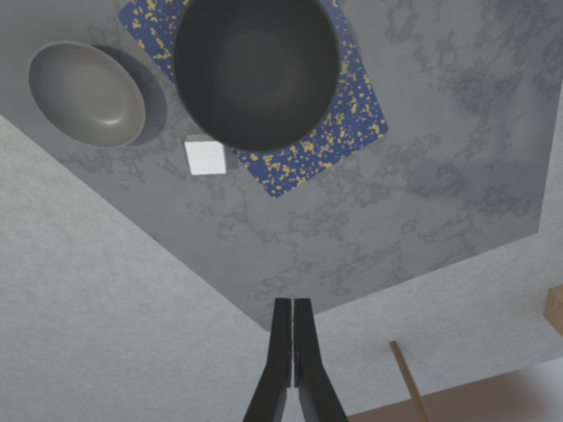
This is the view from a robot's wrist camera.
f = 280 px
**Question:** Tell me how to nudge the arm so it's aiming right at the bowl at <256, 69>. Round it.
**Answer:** 4 centimeters left and 7 centimeters up should do it.

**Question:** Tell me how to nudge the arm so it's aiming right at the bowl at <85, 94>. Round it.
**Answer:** 26 centimeters left and 4 centimeters up should do it.

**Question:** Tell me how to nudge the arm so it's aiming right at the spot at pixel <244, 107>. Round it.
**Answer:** 6 centimeters left and 2 centimeters up should do it.

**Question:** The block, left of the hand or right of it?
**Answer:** Hmm, left.

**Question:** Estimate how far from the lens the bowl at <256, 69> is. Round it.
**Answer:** Depth: 36 centimeters.

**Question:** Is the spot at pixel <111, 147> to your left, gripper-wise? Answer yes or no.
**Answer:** yes

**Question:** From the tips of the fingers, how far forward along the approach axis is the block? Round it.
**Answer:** 31 centimeters forward.

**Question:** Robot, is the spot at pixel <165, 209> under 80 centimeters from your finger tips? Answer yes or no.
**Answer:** yes

